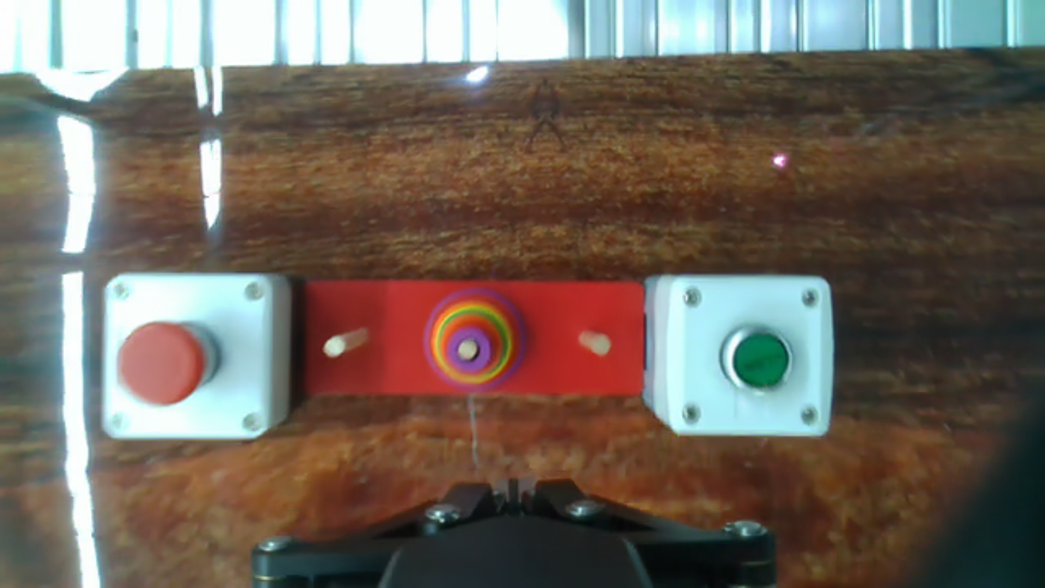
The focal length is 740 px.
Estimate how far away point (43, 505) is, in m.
0.39
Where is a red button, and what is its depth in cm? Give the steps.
Position in the image: (164, 361)
Edge pixels: (131, 333), (190, 392)
Size in the image = √((190 - 131)² + (392 - 333)²) = 83 px
Physical size ≈ 3.3 cm
Distance = focal length · physical size / size in the image = 740 · 3.3 / 83 = 29.4 cm
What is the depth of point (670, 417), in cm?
33.2
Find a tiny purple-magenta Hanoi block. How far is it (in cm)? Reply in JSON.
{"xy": [469, 332], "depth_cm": 33.1}
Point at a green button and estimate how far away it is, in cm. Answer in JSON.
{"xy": [760, 360], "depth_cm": 31.7}
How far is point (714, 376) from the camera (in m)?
0.33
